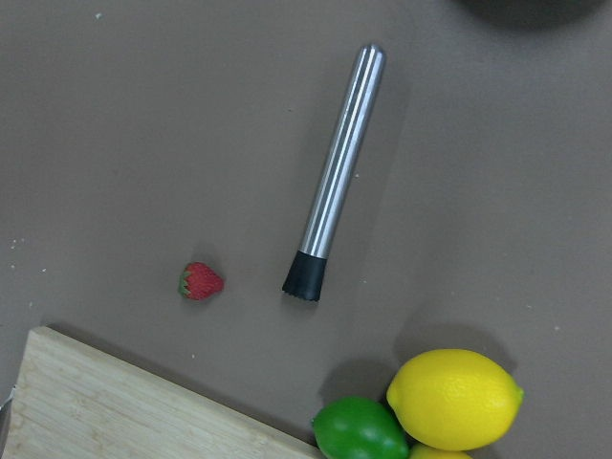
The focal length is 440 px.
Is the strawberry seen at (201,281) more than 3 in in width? nope
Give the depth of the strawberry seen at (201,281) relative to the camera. 37 cm
